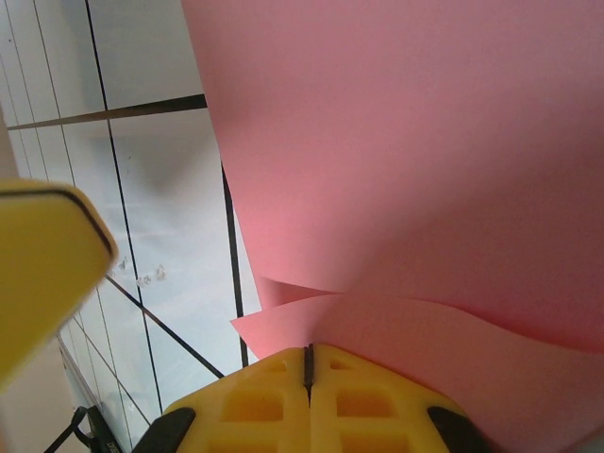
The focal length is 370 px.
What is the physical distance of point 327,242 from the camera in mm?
82

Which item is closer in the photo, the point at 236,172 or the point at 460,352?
the point at 460,352

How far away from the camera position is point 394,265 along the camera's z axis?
71 millimetres

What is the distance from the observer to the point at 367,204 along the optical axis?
72 mm

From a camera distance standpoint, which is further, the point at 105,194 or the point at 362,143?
the point at 105,194

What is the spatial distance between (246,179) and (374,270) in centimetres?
4.4

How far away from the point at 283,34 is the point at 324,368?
0.07 metres

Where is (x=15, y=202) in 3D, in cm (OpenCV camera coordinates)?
(-4.3, -0.4, 5.5)

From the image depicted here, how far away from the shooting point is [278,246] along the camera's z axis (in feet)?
0.31

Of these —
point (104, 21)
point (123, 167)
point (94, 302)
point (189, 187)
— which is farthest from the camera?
point (94, 302)

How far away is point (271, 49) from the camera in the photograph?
0.271ft

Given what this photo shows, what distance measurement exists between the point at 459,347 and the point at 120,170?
0.549ft

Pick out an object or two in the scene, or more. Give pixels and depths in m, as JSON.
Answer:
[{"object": "paper", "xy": [406, 142], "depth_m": 0.063}]

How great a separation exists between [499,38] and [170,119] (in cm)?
10.6

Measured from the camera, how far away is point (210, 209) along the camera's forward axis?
0.392 feet

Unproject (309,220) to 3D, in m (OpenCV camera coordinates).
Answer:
(0.002, -0.002, 0.085)

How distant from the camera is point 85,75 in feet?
0.60

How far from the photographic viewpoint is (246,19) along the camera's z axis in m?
0.09
